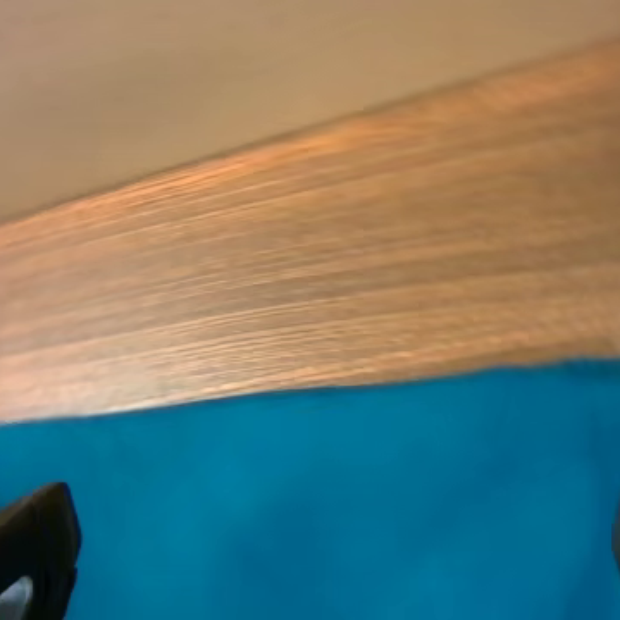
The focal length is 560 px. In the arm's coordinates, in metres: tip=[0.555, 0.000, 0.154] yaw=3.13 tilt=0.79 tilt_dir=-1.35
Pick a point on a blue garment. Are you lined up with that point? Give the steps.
Blue garment: at (407, 500)
Where the gripper would land if it went straight down: (445, 508)
Error right in the image ≈ -0.017 m
Error up in the image ≈ 0.004 m
Image right, in the arm's axes = (cos(yaw), sin(yaw)) = (cos(3.13), sin(3.13)) = (-1.000, 0.012)
Image up, in the arm's axes = (-sin(yaw), cos(yaw)) = (-0.012, -1.000)
Move = error right * image right + error up * image up = -0.017 * (-1.000, 0.012) + 0.004 * (-0.012, -1.000) = (0.017, -0.004) m
Target = tip + move = (0.555, 0.000) + (0.017, -0.004) = (0.572, -0.004) m
Length of the move = sqrt(0.017^2 + (-0.004)^2) = 0.017 m
Lined up (within 0.02 m)? 0.017 < 0.02, so yes
